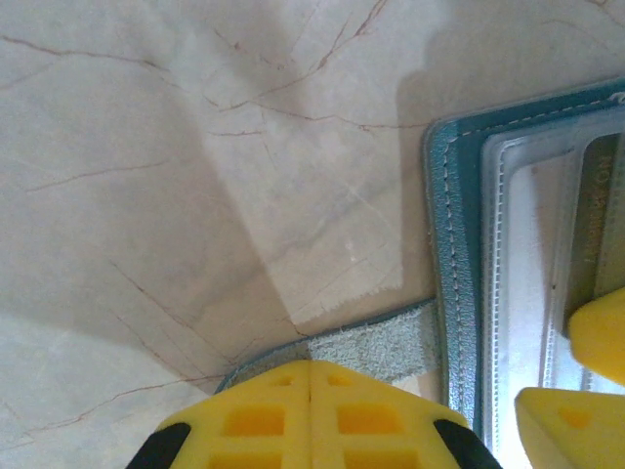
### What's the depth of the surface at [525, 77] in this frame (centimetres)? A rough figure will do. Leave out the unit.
8

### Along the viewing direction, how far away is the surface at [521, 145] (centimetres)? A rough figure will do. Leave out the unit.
7

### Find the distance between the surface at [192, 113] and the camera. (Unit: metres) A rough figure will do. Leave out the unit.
0.07

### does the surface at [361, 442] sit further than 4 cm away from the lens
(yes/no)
Yes.

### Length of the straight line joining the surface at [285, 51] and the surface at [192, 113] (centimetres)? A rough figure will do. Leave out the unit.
2

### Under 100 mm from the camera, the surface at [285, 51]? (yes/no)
Yes.

